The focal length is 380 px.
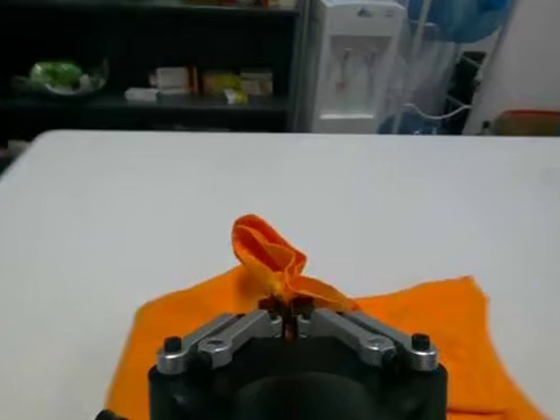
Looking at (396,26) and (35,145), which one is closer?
(35,145)

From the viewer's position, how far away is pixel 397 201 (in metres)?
0.532

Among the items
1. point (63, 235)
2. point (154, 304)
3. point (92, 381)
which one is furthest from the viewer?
point (63, 235)

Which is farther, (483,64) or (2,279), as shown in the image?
(483,64)

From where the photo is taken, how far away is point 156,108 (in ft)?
5.058

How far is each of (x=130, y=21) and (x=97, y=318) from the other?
1587 mm

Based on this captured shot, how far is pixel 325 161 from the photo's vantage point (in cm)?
60.5

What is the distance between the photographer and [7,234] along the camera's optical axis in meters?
0.422

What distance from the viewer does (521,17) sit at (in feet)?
5.842

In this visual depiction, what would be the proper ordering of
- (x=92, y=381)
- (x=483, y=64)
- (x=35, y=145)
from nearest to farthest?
(x=92, y=381) → (x=35, y=145) → (x=483, y=64)

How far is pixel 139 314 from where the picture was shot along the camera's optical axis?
341 millimetres

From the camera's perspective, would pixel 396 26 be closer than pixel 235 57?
Yes

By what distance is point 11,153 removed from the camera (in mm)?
1658

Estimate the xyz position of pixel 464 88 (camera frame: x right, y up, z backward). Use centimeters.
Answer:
(85.5, 56.2, -178.1)

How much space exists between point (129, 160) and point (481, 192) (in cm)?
53.1

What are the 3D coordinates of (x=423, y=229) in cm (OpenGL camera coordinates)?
(18.2, -2.5, -48.4)

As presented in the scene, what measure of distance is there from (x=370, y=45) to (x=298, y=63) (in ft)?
1.146

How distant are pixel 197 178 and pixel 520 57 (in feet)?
6.563

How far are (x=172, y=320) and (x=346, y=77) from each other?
1.361 metres

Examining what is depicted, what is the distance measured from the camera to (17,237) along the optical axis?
0.420 meters

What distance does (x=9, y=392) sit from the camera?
0.930 feet

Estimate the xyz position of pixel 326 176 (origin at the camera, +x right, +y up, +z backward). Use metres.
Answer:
(0.070, 0.050, -0.571)

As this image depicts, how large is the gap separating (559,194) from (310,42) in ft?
3.830
